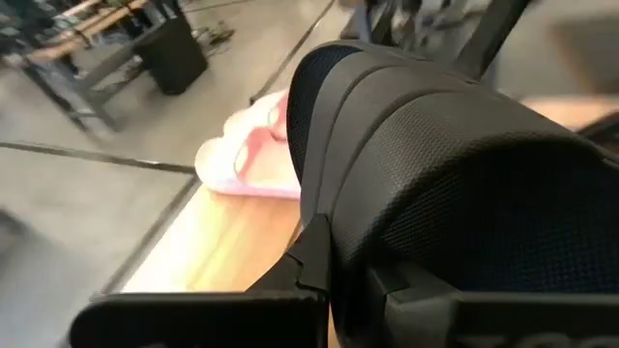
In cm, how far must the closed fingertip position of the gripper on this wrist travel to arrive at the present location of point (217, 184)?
39.0

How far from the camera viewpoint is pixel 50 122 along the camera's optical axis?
344.7 cm

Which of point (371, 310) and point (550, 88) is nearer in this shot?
point (371, 310)

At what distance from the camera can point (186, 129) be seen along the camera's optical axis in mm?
2598

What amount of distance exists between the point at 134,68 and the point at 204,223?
11.140 feet

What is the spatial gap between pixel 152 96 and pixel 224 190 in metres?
3.30

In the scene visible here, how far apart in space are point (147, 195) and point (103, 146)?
42.50 inches

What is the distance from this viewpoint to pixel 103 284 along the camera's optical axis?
5.604ft

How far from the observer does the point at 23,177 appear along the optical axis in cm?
277.6

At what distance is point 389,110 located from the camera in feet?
0.30

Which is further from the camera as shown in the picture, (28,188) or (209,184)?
(28,188)

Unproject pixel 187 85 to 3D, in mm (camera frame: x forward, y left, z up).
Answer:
(3007, 1203, 881)

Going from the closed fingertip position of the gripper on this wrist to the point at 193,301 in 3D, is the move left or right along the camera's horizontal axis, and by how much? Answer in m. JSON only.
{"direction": "left", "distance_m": 0.023}

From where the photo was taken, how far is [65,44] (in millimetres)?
2201

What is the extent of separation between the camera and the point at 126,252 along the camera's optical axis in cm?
182.2

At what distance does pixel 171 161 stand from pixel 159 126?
0.66m

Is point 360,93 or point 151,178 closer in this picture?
point 360,93

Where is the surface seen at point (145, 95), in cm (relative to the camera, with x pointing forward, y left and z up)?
(331.6, 177.3, 87.1)

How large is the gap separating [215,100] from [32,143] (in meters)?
2.11

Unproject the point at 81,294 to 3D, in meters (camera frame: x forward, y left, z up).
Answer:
(1.705, 1.267, -0.647)

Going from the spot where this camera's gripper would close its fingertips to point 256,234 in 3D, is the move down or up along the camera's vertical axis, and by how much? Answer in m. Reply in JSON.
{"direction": "down", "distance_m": 0.058}

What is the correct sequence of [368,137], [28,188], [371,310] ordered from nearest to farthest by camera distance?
[371,310], [368,137], [28,188]

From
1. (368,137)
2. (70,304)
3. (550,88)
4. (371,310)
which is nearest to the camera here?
(371,310)

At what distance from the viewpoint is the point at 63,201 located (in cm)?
235.9

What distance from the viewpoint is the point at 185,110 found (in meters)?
2.85

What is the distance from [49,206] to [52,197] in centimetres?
10.8

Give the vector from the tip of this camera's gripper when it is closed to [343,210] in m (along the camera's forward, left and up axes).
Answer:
(-0.020, 0.001, 0.010)
